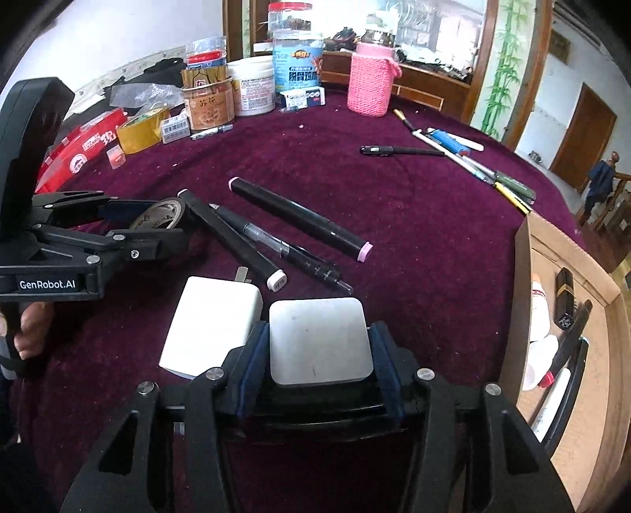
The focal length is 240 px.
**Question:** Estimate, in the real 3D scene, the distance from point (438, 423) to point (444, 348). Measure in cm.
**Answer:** 10

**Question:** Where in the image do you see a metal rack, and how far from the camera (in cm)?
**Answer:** Not in frame.

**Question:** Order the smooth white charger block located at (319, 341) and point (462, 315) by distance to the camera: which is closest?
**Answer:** smooth white charger block located at (319, 341)

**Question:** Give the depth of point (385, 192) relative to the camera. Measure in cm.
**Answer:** 23

